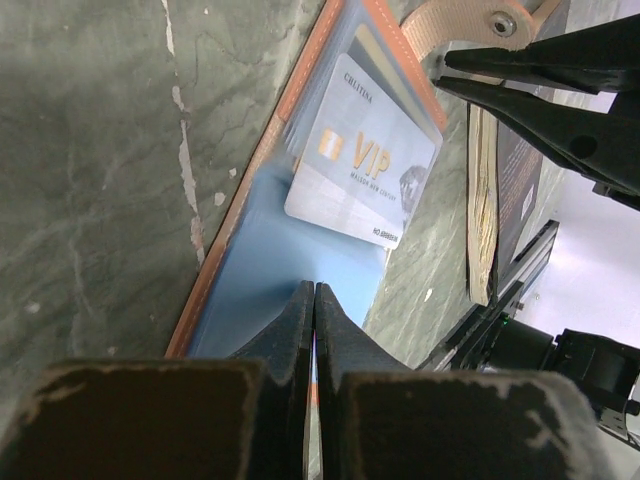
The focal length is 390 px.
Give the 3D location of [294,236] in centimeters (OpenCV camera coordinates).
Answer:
(-0.9, -0.2, 14.1)

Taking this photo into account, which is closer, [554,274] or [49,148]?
[49,148]

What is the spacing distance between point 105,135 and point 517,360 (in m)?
0.46

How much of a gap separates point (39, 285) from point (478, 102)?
0.573ft

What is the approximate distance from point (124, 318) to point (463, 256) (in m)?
0.27

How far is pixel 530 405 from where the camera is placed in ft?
0.12

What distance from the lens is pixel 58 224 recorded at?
87 millimetres

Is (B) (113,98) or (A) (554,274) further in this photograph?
(A) (554,274)

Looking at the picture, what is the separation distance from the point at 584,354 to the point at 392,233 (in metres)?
0.33

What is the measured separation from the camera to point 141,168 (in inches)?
3.83

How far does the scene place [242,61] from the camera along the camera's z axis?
10.9 cm

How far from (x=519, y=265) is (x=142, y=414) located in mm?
572

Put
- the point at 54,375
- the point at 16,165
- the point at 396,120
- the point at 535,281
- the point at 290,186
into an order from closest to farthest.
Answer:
the point at 54,375
the point at 16,165
the point at 290,186
the point at 396,120
the point at 535,281

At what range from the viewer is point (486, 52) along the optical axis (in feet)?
0.54

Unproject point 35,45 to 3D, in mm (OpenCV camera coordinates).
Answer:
(-54, -38, 74)

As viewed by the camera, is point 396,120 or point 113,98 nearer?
point 113,98

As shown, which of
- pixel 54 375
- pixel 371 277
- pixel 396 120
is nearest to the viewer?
pixel 54 375

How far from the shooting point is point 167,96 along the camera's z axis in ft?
0.32

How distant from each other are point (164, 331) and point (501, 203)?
257 millimetres

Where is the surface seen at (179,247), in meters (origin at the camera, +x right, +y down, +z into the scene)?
(-0.040, 0.001, 0.113)

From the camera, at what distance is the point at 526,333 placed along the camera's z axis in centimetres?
43.6

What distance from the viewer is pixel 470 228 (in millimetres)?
295

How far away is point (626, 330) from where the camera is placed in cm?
63.2
